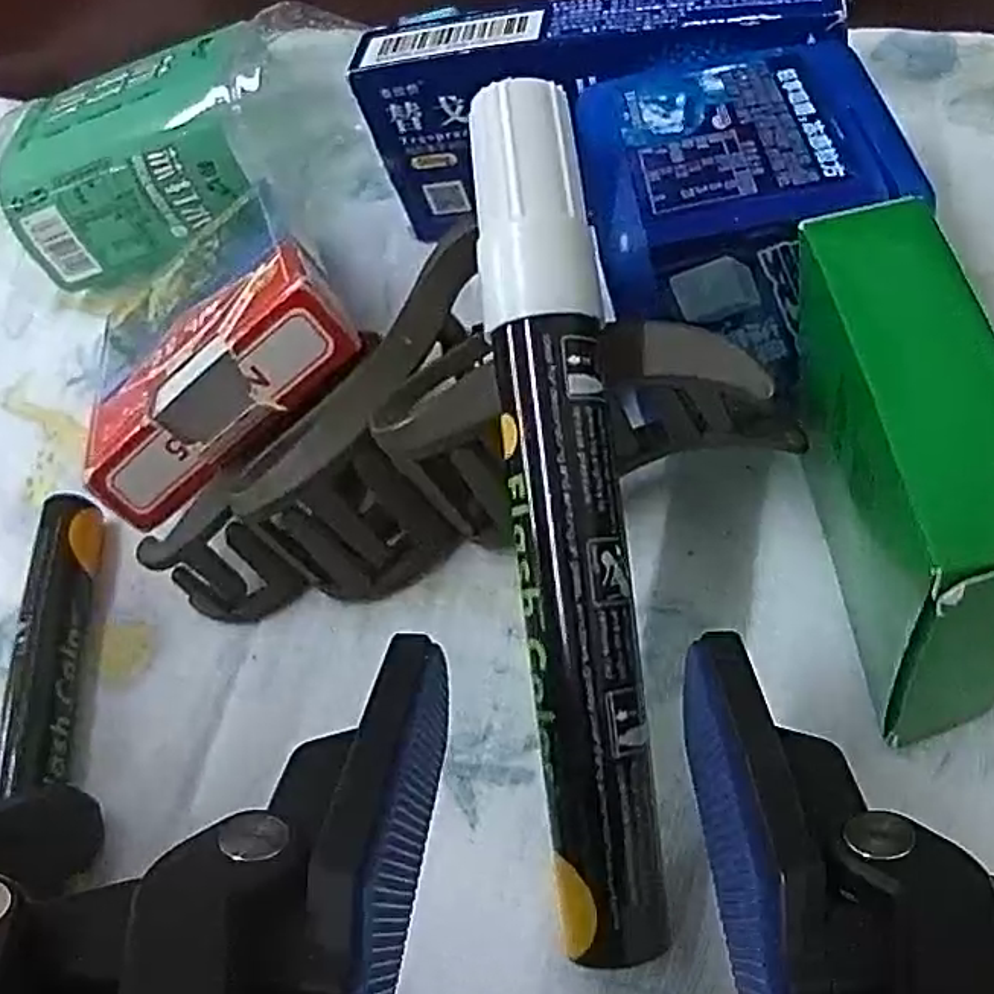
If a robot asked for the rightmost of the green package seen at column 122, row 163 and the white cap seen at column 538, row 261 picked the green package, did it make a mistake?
Yes

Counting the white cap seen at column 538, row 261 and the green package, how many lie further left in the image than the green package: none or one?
None

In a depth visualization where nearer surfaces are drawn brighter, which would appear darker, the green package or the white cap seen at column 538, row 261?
The green package

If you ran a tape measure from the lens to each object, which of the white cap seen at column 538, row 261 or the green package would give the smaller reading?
The white cap

